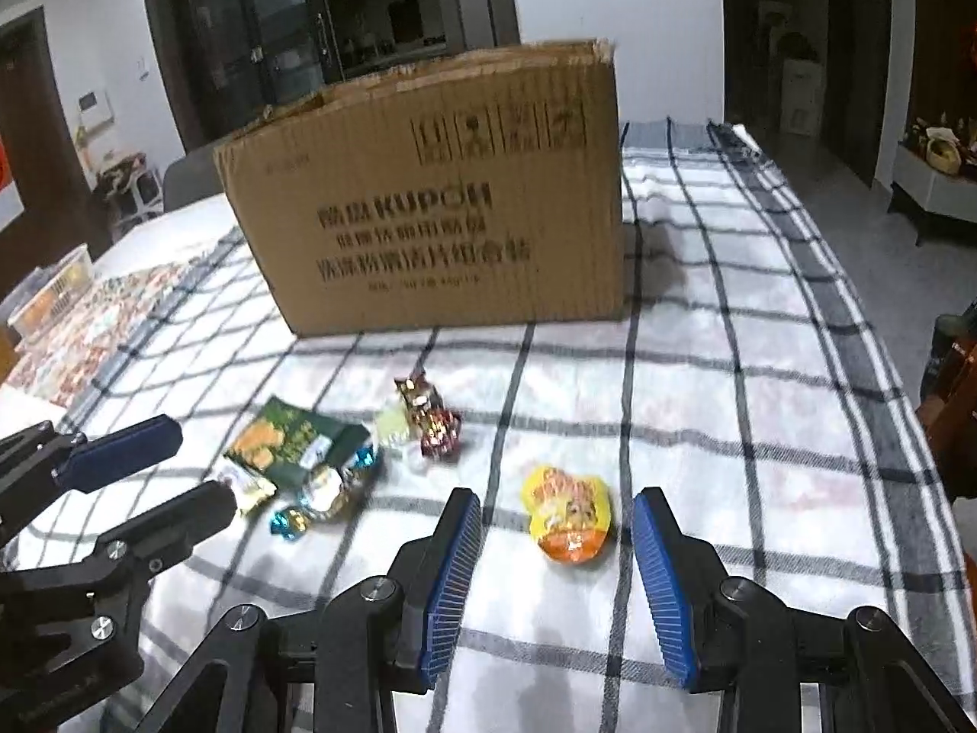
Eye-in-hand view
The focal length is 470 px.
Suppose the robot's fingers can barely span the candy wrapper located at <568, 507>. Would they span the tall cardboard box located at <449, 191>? no
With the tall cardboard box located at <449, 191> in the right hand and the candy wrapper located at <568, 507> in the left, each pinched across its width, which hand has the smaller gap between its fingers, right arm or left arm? left arm
